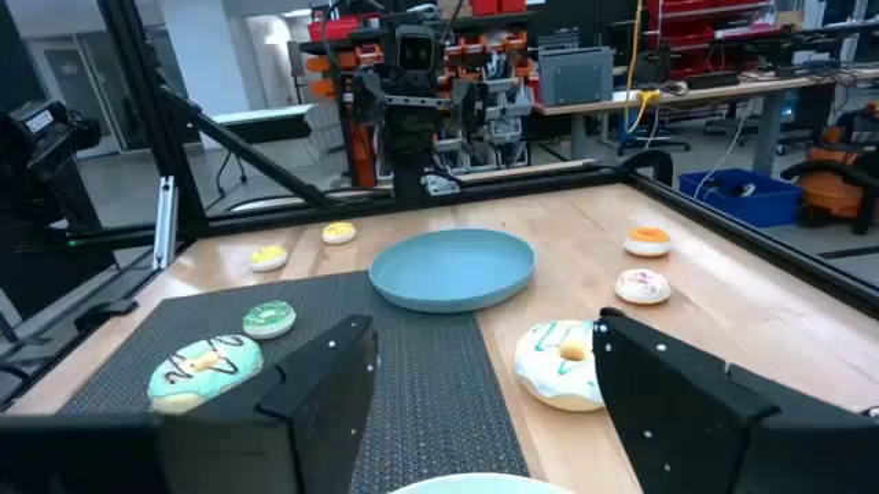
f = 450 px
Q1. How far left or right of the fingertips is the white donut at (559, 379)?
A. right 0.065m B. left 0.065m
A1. A

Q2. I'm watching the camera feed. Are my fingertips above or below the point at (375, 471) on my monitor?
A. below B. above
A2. B

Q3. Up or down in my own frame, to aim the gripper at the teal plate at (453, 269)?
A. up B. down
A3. B

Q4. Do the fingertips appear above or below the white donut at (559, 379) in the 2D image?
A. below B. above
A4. B

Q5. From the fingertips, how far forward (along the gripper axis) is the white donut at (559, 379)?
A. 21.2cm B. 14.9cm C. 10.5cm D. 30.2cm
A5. B

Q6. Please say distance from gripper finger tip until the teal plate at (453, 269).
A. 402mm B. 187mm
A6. A

